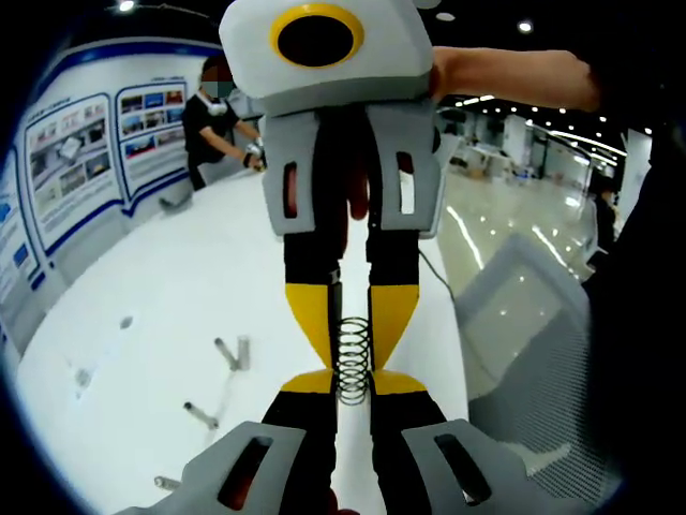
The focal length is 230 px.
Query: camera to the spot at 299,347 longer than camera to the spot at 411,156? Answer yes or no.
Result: Yes
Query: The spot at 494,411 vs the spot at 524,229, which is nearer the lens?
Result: The spot at 494,411
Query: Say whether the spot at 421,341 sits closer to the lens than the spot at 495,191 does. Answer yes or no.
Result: Yes
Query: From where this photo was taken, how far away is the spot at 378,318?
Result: Roughly 3.7 inches
